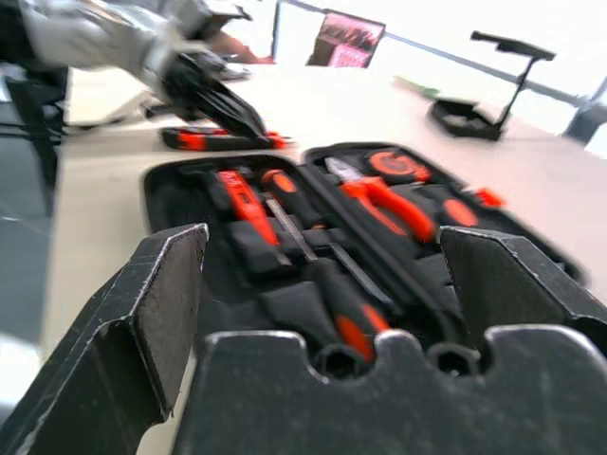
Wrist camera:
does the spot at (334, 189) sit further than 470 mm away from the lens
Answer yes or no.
No.
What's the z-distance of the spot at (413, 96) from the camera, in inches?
30.4 in.
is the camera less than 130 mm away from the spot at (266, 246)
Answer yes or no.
No.
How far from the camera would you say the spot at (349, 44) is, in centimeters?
103.3 cm.
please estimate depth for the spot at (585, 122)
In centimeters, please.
76.2 cm.
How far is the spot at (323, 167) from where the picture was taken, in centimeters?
38.6 cm.
